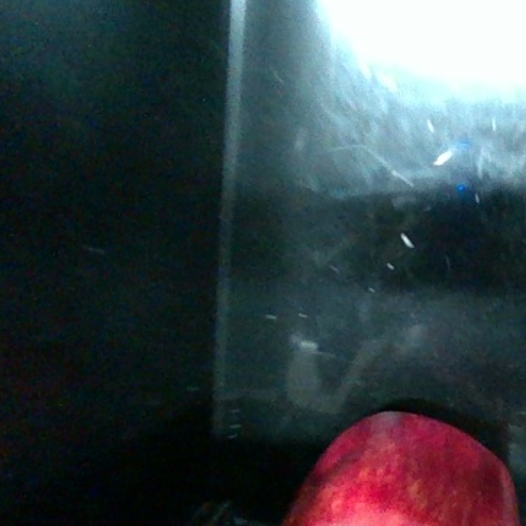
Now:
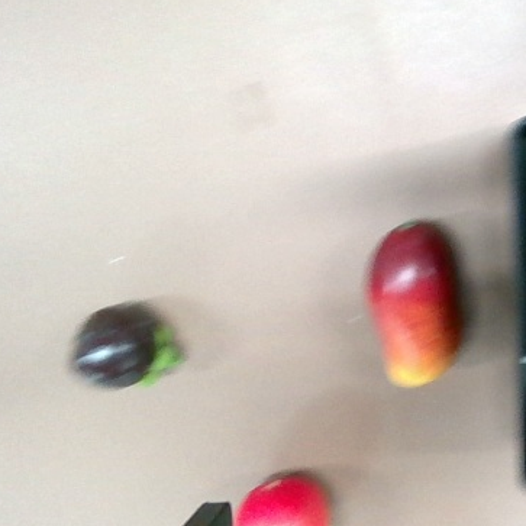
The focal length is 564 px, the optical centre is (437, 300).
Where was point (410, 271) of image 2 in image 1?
out of view
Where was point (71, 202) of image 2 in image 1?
out of view
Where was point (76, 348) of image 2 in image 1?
out of view
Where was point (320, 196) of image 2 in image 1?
out of view
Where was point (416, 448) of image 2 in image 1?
out of view
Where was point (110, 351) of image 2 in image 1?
out of view
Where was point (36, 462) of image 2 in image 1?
out of view
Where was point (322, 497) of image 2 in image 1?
out of view
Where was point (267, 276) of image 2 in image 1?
out of view
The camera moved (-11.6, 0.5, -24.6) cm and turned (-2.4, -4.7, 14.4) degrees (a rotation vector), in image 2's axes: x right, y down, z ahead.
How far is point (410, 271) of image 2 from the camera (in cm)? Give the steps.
Same point in image 1: out of view, so can't triangulate
Depth by eye ≈ 37.0 cm
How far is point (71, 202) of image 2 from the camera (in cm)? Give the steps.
Same point in image 1: out of view, so can't triangulate
Depth by eye ≈ 41.8 cm
